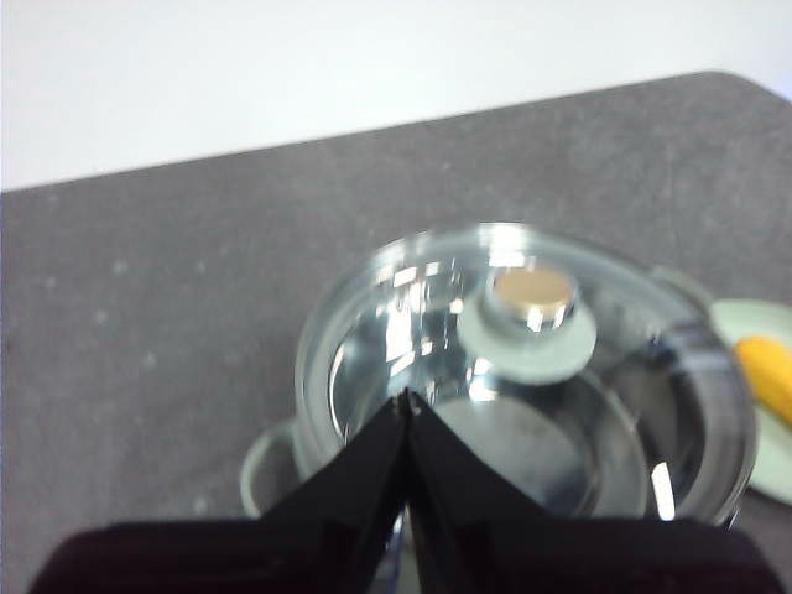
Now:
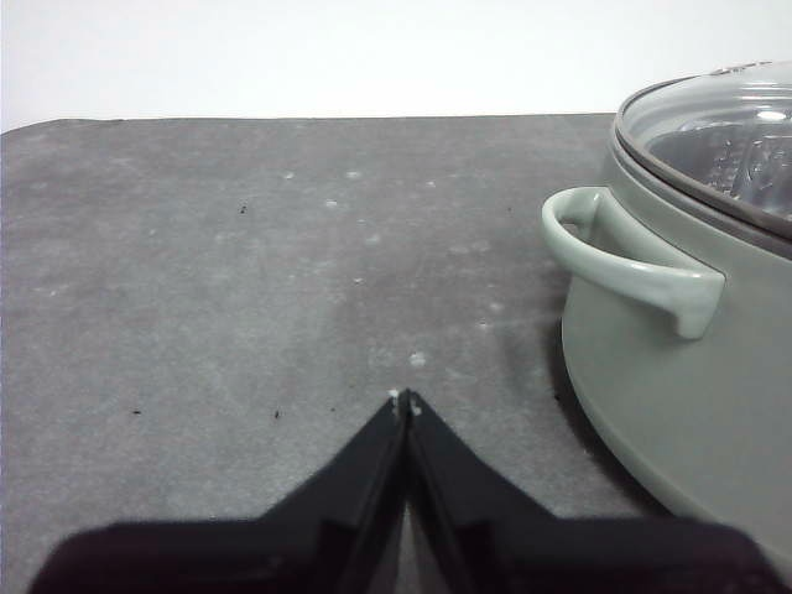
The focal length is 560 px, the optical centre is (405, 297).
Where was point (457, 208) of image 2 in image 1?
[228, 298]
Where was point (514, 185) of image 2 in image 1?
[280, 254]
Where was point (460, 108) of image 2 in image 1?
[223, 145]
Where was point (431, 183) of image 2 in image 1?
[201, 266]
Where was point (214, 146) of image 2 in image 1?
out of view
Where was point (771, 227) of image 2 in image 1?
hidden
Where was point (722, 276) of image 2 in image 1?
hidden
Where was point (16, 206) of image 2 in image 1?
out of view
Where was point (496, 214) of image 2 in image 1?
[265, 300]
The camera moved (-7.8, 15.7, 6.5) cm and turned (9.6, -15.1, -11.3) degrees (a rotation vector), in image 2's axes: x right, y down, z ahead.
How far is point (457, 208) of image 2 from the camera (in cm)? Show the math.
Match in image 1: (228, 298)
Lens distortion: small
Without the rotation = (228, 298) rotated by (-9.6, 15.1, 11.3) degrees = (374, 371)
Parallax in y = 371 - 208 = 163 px
Pixels from centre = 371 - 297 = 74 px
Depth = (focal length · move down - pixels from centre · move ahead) / parallax = (560 · 15.7 - 74 · 6.5) / 163 = (8792 - 481) / 163 = 8311 / 163 = 51.0 cm
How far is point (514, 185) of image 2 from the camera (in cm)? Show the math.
Match in image 1: (280, 254)
Lens distortion: small
Without the rotation = (280, 254) rotated by (-9.6, 15.1, 11.3) degrees = (430, 339)
Parallax in y = 339 - 185 = 154 px
Pixels from centre = 339 - 297 = 42 px
Depth = (focal length · move down - pixels from centre · move ahead) / parallax = (560 · 15.7 - 42 · 6.5) / 154 = (8792 - 273) / 154 = 8519 / 154 = 55.3 cm
